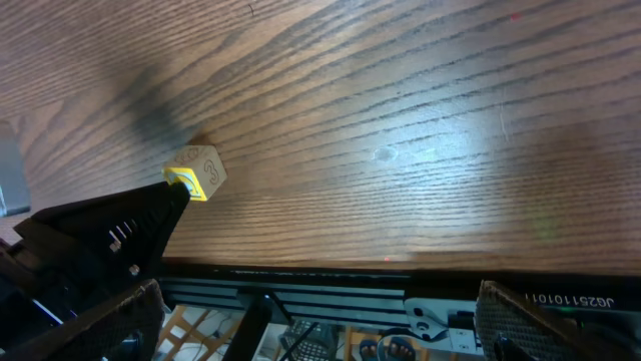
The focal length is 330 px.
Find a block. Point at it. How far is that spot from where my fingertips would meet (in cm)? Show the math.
Where the fingertips would meet: at (316, 298), depth ≈ 9.5 cm
Block: at (194, 168), depth ≈ 22.4 cm
Forward = object depth - fingertip depth = 22.4 - 9.5 = 12.9 cm
Right of the fingertips ≈ -8.4 cm
Down from the fingertips ≈ -4.2 cm
Distance = √(forward² + right² + down²) = √(12.9² + (-8.4)² + (-4.2)²) = 16.0 cm
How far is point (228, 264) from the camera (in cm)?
34.7
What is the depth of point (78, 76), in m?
0.245
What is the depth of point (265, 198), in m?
0.262
